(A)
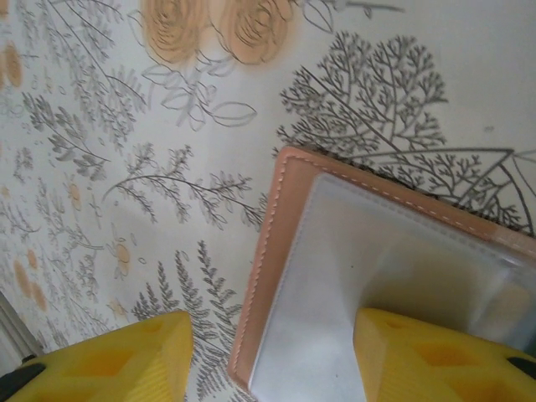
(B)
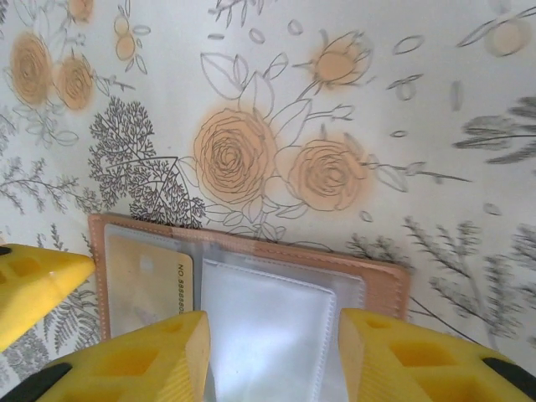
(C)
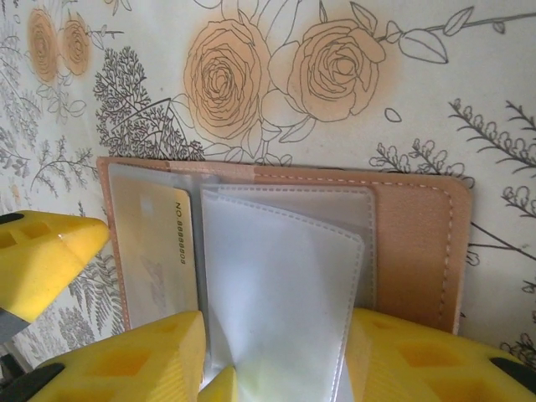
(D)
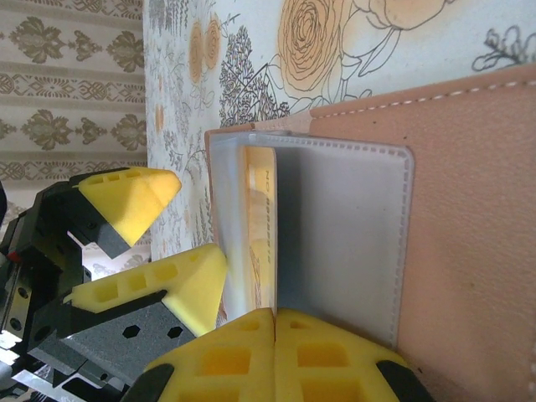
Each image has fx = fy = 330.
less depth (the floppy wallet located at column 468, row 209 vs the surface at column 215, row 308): the floppy wallet located at column 468, row 209
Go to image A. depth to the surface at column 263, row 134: 0.109 m
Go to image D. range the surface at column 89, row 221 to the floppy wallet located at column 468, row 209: 0.227 m
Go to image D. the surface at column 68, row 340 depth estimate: 0.111 m
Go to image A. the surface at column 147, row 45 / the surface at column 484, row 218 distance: 0.136 m
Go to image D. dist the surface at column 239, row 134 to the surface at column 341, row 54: 0.053 m
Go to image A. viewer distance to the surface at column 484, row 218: 0.076 m
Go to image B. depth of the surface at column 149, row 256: 0.160 m
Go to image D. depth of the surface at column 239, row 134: 0.127 m
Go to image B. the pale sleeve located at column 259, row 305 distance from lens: 0.134 m
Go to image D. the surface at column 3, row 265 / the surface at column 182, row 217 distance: 0.152 m
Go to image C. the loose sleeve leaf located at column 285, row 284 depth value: 0.106 m
